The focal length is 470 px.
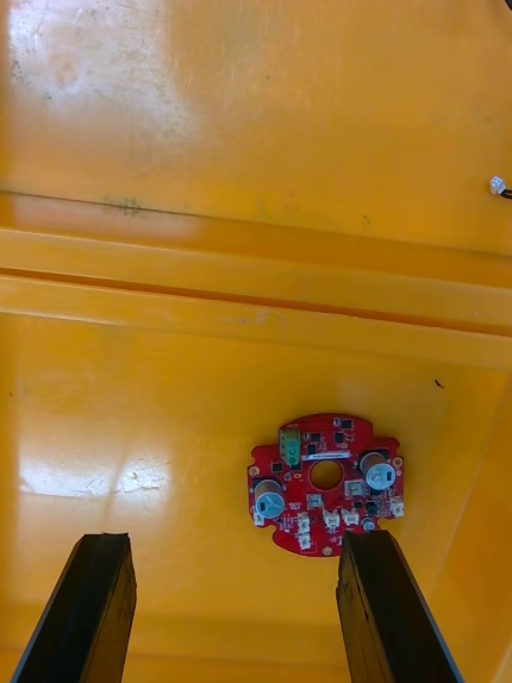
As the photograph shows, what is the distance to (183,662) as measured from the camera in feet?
1.109

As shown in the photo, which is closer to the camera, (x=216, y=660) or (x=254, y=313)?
(x=254, y=313)

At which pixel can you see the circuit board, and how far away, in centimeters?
(326, 481), 28.4 centimeters

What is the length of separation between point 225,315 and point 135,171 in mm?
92

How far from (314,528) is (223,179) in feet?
0.678

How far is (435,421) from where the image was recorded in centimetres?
28.0

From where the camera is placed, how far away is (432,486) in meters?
0.297

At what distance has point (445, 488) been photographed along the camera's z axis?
0.298 meters

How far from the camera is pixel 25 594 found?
310 mm

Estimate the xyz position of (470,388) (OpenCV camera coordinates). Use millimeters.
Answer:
(123, 27, 273)

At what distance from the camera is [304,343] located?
18.5 cm

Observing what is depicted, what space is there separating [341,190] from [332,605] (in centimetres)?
27.5

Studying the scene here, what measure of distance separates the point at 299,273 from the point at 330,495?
6.28 inches

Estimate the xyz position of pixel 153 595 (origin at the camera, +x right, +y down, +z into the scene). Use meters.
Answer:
(-0.069, 0.171, 0.316)

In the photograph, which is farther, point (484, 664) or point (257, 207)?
point (484, 664)

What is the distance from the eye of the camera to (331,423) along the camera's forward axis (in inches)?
10.66

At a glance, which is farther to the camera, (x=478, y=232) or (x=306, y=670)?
(x=306, y=670)

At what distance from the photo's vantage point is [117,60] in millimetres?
199
